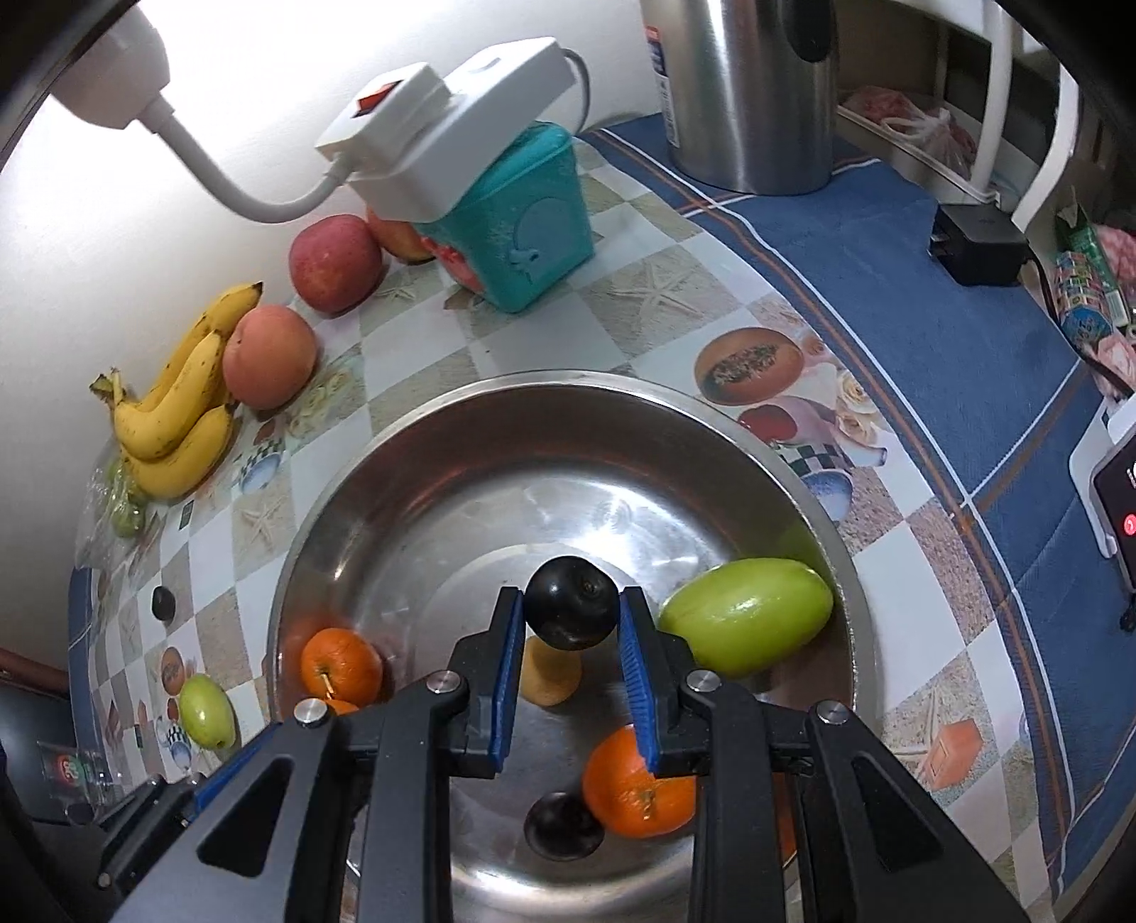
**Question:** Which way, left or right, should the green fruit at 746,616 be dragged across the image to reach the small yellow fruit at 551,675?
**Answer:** left

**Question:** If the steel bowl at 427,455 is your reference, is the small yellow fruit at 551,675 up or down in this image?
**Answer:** down

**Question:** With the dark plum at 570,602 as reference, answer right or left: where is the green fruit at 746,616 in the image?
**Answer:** right

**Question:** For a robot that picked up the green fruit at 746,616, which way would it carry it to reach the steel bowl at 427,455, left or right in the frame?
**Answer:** left

